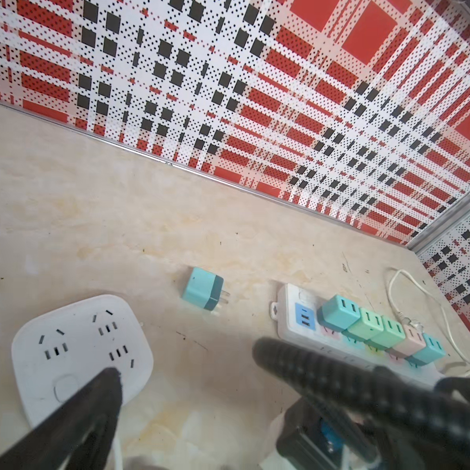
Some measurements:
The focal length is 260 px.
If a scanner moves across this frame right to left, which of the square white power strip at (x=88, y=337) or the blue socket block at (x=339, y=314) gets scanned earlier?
the blue socket block
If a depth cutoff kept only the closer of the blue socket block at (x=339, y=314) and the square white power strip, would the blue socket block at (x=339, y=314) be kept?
no
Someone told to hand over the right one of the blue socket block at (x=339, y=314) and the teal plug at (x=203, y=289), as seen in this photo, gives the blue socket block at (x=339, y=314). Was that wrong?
no
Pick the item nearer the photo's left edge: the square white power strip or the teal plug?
the square white power strip
